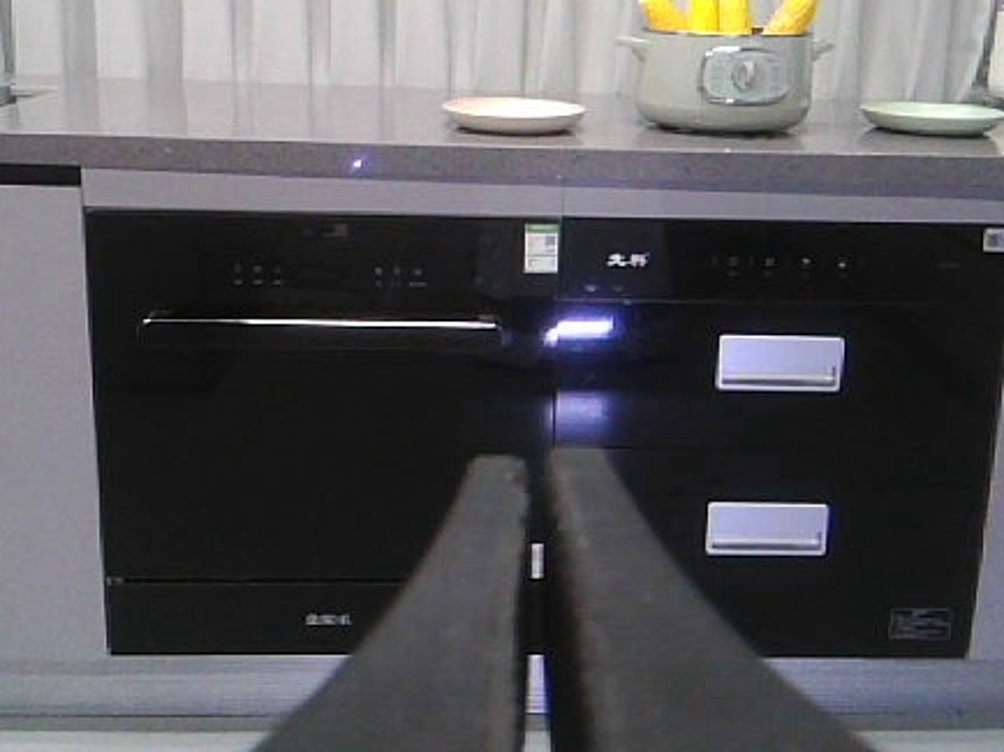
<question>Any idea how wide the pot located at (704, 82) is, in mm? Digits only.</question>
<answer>122</answer>
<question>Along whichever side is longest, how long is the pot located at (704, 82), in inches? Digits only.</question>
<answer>8.9</answer>
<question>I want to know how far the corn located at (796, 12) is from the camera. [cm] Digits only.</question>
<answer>156.7</answer>
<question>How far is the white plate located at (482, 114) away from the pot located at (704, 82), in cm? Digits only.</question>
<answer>31.4</answer>
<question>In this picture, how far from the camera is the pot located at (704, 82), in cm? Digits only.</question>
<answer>148.9</answer>
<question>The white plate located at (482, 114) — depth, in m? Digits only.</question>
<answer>1.597</answer>
